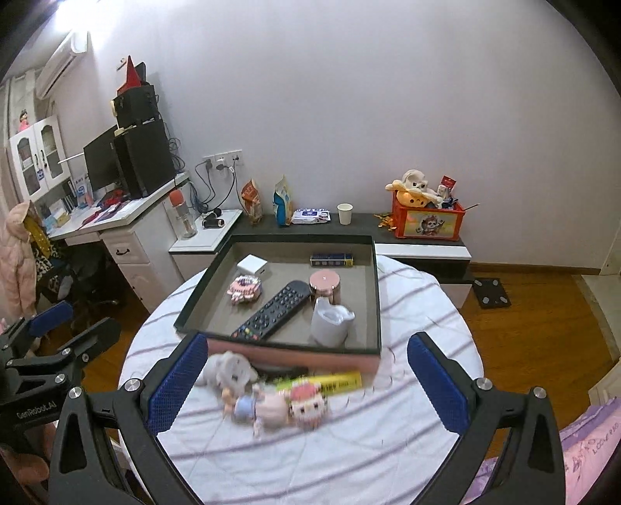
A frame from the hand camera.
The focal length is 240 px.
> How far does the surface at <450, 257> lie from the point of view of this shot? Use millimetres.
920mm.
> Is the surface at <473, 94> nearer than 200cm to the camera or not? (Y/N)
Y.
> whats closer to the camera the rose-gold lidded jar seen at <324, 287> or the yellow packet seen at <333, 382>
The yellow packet.
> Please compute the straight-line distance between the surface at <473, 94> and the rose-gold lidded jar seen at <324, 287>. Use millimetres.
1231mm.
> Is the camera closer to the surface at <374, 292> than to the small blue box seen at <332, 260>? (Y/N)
Y.
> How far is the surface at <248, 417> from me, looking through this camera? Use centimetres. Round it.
25cm.
